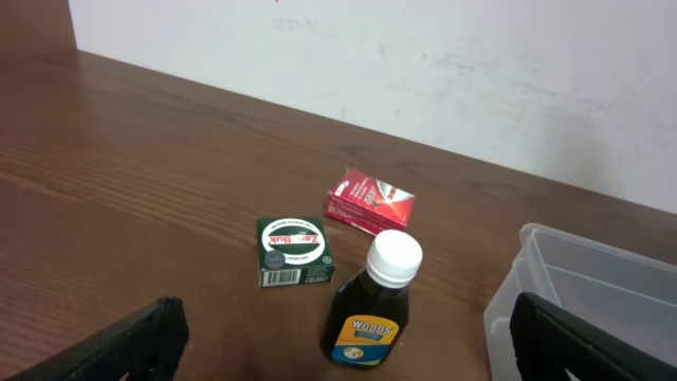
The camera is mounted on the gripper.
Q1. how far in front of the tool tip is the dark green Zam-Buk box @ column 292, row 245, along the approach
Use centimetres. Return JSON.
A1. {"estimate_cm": 17.8}

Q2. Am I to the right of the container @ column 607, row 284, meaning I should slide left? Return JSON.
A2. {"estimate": false}

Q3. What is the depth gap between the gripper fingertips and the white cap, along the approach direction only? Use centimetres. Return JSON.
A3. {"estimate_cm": 8.9}

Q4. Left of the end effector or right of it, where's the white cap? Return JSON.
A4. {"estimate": "right"}

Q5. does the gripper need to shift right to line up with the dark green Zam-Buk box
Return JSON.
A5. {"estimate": false}

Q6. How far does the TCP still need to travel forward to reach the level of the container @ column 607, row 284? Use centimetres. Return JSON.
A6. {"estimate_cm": 17.2}

